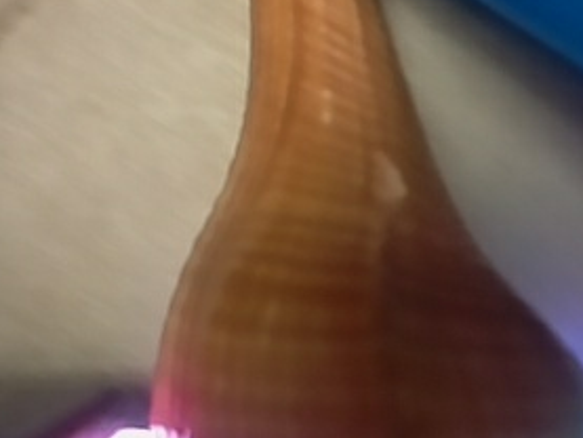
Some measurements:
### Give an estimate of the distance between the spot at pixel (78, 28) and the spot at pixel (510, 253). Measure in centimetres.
4.5

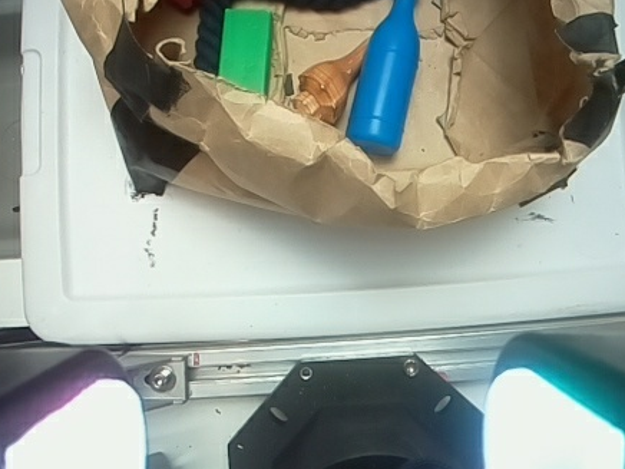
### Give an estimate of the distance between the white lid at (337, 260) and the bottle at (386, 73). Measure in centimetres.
11.5

